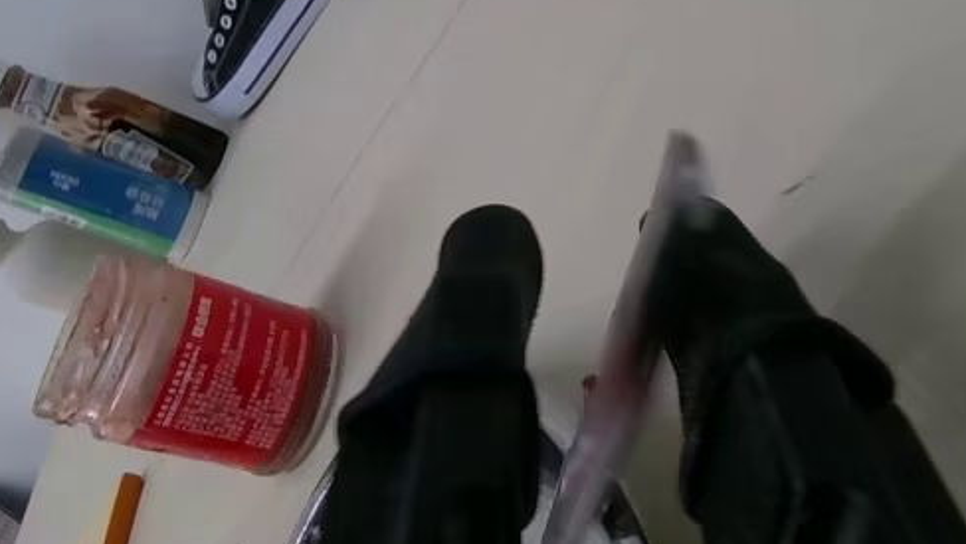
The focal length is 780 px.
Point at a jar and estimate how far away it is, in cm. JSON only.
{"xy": [179, 362], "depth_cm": 24.3}
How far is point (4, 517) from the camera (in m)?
1.026
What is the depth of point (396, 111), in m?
0.323
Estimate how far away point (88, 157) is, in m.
0.602
